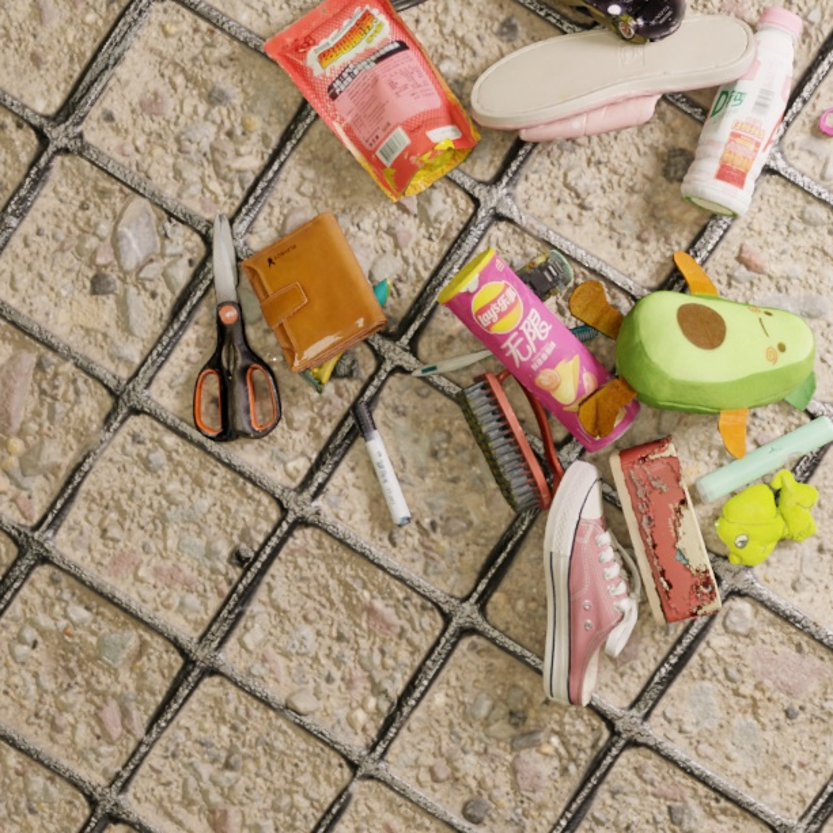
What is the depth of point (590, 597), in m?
1.144
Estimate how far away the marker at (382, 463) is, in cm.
123.7
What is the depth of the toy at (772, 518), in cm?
121.5
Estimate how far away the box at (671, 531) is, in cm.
118.8
